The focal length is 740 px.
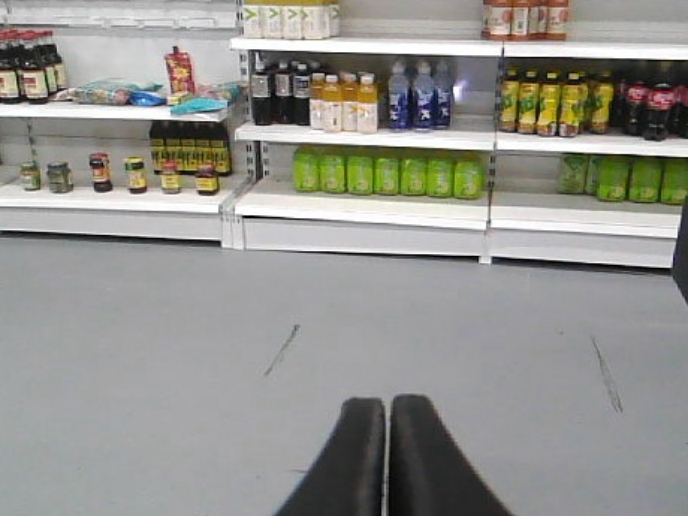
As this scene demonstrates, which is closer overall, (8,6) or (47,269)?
(47,269)

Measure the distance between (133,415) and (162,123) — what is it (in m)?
1.42

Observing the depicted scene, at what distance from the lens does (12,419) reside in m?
1.73

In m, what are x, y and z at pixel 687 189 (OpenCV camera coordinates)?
(1.176, -0.236, 2.499)

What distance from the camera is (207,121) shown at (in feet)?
9.26

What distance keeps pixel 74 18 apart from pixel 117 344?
4.684 ft

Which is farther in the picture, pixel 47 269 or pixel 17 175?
pixel 17 175

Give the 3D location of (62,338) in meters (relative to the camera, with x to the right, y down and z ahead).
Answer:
(-0.768, 0.221, 2.074)

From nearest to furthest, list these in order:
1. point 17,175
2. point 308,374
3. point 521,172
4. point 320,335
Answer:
1. point 308,374
2. point 320,335
3. point 521,172
4. point 17,175

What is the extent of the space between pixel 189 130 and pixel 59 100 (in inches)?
17.91

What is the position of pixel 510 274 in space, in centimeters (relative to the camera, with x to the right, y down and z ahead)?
(54.7, 5.5, 241.5)

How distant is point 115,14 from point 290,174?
85.5 centimetres

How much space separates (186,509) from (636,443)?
95.7 cm

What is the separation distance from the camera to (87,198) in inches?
107.47

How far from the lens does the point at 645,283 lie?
7.699ft

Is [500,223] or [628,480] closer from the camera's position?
[628,480]

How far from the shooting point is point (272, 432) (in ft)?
5.45

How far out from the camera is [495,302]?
2226 millimetres

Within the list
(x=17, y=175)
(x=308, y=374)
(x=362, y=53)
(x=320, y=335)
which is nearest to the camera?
(x=308, y=374)

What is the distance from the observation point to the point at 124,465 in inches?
61.80

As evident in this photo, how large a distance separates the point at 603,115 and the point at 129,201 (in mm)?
1659

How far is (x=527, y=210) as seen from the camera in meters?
2.52

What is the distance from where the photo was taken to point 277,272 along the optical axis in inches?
96.82
